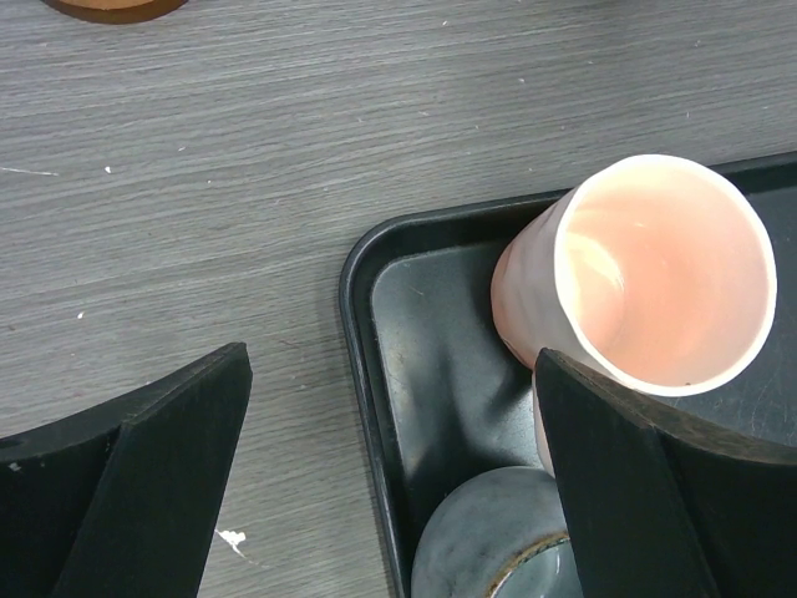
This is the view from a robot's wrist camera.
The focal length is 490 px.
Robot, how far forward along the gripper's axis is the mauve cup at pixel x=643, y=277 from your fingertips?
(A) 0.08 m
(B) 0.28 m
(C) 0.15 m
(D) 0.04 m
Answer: (A) 0.08 m
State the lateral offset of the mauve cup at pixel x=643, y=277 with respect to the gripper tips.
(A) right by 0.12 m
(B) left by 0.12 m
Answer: (A) right by 0.12 m
